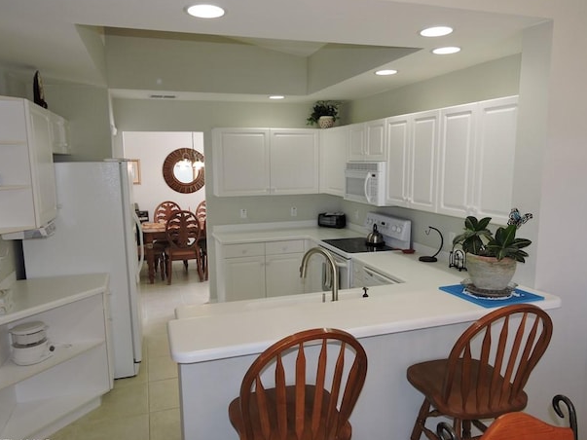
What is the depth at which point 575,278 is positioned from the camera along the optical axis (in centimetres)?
238

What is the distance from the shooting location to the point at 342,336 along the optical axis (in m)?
1.41

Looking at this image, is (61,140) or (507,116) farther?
(61,140)

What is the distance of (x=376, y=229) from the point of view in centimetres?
411

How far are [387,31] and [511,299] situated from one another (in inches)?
58.4

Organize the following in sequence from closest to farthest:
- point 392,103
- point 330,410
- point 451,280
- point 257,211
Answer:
point 330,410 < point 451,280 < point 392,103 < point 257,211

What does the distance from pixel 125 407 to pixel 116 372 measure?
42 cm

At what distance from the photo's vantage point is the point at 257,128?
470 cm

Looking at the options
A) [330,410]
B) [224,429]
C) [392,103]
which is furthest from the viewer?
[392,103]

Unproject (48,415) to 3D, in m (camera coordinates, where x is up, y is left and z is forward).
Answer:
(-1.24, 1.56, 2.73)

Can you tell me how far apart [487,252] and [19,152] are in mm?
2505

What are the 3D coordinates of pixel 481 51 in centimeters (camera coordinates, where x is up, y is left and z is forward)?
(102, -114, 264)

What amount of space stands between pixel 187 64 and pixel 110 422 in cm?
305

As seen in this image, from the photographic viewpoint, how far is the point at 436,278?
292 cm

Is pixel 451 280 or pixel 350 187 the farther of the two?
pixel 350 187

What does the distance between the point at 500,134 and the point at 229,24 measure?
161 centimetres

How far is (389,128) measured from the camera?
11.7 feet

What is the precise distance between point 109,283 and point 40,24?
1864 mm

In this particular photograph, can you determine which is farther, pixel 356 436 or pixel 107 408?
pixel 107 408

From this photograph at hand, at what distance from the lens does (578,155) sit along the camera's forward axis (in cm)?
227

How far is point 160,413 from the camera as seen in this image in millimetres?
2921

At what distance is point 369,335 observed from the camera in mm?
1825

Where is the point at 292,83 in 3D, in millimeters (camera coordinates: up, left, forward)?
(1363, 10, 4328)
